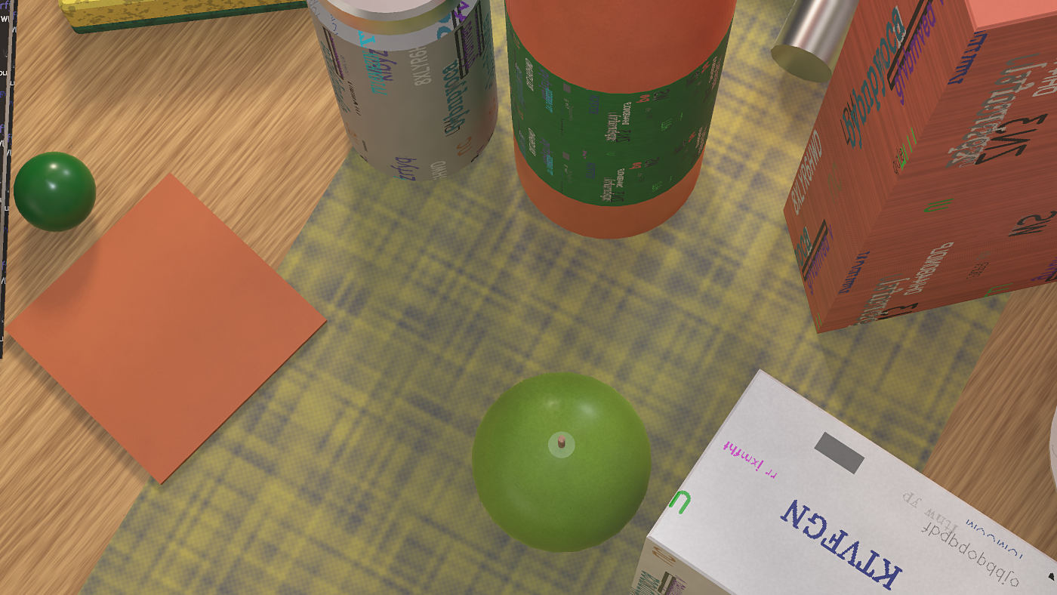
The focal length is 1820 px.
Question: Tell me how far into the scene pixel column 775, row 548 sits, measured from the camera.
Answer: 49.4 cm

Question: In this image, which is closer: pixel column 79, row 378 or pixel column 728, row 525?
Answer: pixel column 728, row 525

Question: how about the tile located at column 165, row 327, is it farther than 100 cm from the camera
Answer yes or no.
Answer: no

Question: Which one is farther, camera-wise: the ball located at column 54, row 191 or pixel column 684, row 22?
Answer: the ball located at column 54, row 191

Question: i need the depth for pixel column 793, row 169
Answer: 73.4 cm

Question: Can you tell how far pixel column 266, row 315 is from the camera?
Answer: 71.8 cm

